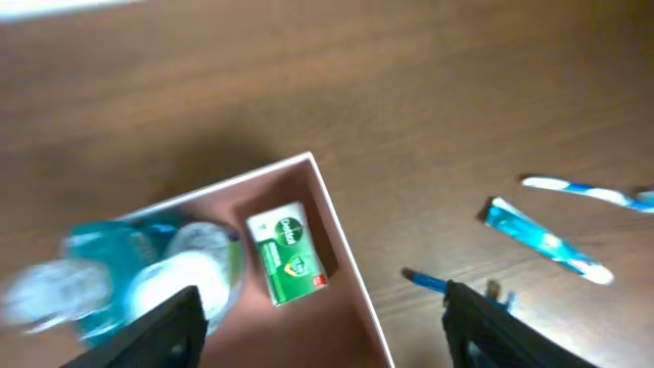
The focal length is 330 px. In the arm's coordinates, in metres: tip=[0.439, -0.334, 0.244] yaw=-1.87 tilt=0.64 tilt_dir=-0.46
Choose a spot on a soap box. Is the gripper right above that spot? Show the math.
Soap box: at (289, 255)
Spot straight below the gripper: (296, 261)
Offset right in the image ≈ -0.007 m
Offset up in the image ≈ 0.006 m
Image right, in the arm's axes = (cos(yaw), sin(yaw)) = (cos(-1.87), sin(-1.87)) = (-0.295, -0.956)
Image up, in the arm's axes = (-sin(yaw), cos(yaw)) = (0.956, -0.295)
Move = offset right × image right + offset up × image up = -0.007 × (-0.295, -0.956) + 0.006 × (0.956, -0.295) = (0.008, 0.005) m
New position = tip + move = (0.439, -0.334) + (0.008, 0.005) = (0.447, -0.329) m
Distance to move = √(0.008² + 0.005²) = 0.009 m
Lined up (within 0.02 m)? 0.009 < 0.02, so yes
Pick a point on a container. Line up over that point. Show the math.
Container: at (337, 235)
Spot straight below the gripper: (296, 261)
Offset right in the image ≈ 0.031 m
Offset up in the image ≈ 0.024 m
Image right, in the arm's axes = (cos(yaw), sin(yaw)) = (cos(-1.87), sin(-1.87)) = (-0.295, -0.956)
Image up, in the arm's axes = (-sin(yaw), cos(yaw)) = (0.956, -0.295)
Move = offset right × image right + offset up × image up = 0.031 × (-0.295, -0.956) + 0.024 × (0.956, -0.295) = (0.014, -0.037) m
New position = tip + move = (0.439, -0.334) + (0.014, -0.037) = (0.453, -0.371) m
Distance to move = √(0.014² + (-0.037)²) = 0.040 m
Already lined up (within 0.02 m)? 0.040 ≥ 0.02, so no
